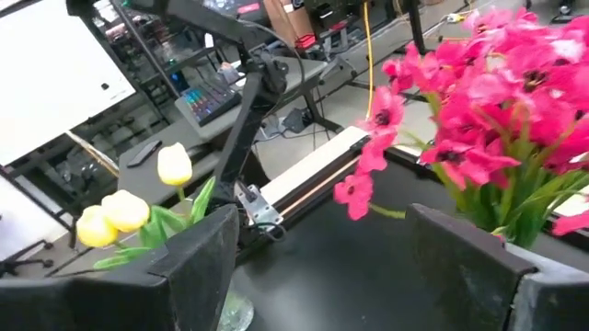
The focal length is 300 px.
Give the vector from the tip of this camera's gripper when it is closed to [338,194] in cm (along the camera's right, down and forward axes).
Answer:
(1.8, 0.3, 11.2)

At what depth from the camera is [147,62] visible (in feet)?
9.888

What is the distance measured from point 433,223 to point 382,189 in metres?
0.554

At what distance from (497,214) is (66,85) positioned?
3038 millimetres

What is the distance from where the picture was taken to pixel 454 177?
13.5cm

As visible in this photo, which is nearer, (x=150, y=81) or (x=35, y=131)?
(x=35, y=131)

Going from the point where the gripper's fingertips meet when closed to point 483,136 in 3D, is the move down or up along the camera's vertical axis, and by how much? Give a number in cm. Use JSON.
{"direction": "up", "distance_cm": 3.4}

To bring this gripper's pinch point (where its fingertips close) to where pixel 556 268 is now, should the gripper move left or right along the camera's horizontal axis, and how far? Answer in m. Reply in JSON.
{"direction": "right", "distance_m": 0.043}

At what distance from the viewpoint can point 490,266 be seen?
0.217 feet

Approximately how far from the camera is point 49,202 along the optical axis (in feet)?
8.731

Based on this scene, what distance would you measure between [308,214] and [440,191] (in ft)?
0.888

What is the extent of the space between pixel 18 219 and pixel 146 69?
1.757 meters

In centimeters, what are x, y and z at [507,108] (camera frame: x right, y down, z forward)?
(10.9, -3.0, 15.5)

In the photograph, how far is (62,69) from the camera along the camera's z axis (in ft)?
7.647

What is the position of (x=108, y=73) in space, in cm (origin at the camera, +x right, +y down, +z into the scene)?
(-163.2, -78.3, 251.4)

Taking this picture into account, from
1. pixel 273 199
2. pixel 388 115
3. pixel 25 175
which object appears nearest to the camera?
pixel 388 115

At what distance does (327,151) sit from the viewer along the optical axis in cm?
82.5

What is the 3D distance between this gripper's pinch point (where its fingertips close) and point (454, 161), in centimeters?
7.0

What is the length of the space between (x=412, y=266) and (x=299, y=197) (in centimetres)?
30.9

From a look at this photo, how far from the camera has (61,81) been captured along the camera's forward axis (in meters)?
2.347

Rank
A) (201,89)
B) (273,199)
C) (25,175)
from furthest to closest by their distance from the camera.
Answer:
(25,175)
(201,89)
(273,199)

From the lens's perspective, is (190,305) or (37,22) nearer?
(190,305)

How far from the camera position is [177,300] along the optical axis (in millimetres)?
61

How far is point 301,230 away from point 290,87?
1.696ft

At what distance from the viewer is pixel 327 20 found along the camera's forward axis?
2.060 meters

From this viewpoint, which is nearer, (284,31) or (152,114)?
(284,31)

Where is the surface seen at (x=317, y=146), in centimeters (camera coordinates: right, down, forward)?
(14.7, -15.1, 245.4)
